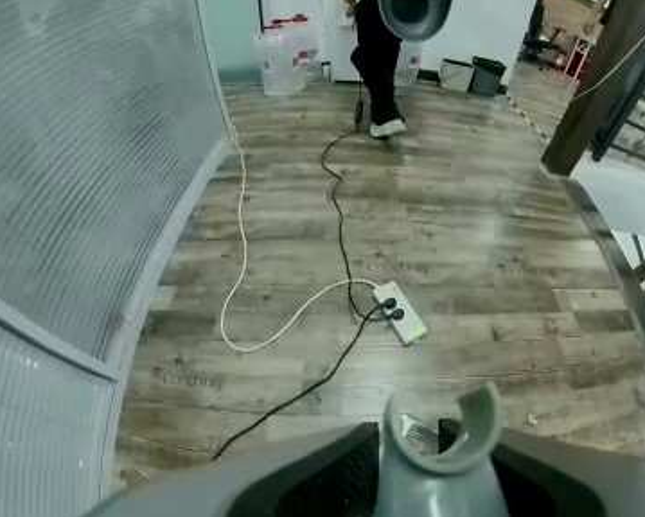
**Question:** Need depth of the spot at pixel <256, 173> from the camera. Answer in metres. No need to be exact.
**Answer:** Somewhere near 1.41 metres.

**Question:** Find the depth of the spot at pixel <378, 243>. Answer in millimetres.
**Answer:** 1035 millimetres or so.

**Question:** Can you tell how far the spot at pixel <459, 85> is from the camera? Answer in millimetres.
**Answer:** Depth: 2026 millimetres.

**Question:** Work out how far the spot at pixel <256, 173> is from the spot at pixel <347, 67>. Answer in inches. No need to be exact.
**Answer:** It's about 56 inches.

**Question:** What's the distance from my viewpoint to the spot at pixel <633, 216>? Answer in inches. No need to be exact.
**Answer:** The camera is 49 inches from the spot at pixel <633, 216>.

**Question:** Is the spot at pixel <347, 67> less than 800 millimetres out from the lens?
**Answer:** no

